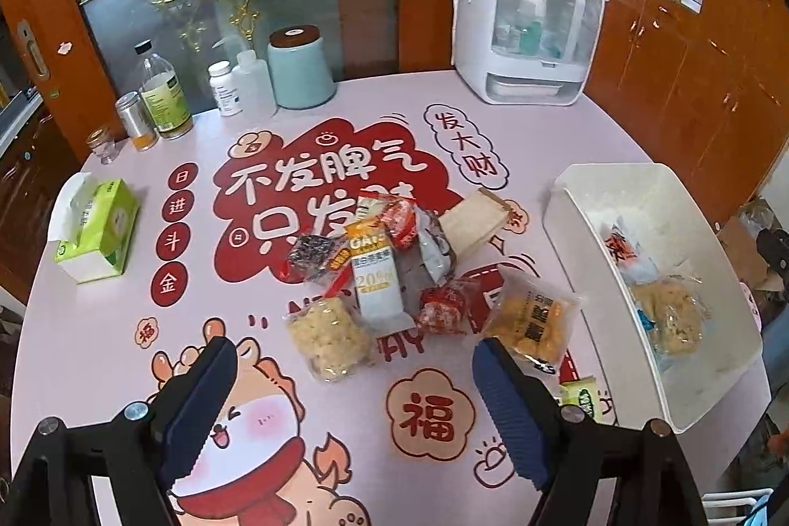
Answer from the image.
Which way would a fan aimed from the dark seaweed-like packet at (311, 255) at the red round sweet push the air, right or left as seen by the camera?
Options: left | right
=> right
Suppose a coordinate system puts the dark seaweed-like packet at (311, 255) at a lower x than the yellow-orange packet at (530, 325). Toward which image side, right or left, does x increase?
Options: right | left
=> right
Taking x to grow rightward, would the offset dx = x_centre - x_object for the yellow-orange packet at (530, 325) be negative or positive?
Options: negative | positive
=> negative
